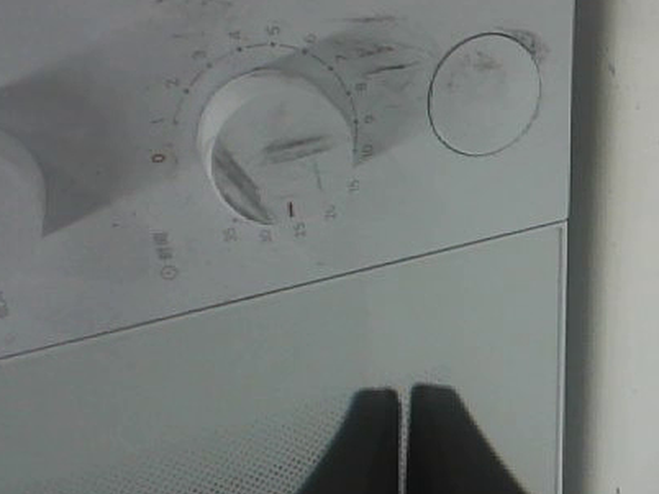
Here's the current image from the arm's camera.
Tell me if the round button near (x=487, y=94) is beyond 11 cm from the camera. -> yep
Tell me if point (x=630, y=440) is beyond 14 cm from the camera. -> yep
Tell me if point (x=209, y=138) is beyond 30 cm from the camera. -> nope
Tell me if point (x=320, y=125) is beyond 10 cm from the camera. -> yep
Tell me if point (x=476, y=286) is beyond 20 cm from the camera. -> yep
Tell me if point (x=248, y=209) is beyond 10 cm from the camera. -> yep
